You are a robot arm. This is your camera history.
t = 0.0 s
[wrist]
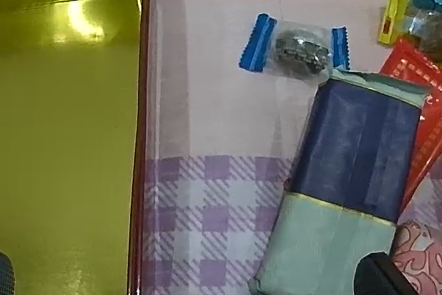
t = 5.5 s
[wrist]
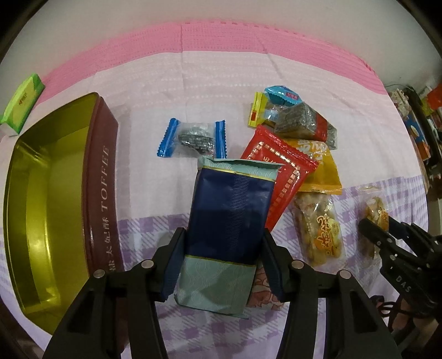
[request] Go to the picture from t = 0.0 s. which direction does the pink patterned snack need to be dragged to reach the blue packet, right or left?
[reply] left
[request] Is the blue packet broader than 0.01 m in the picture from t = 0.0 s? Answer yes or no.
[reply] Yes
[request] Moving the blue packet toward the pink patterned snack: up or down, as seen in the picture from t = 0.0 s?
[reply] down
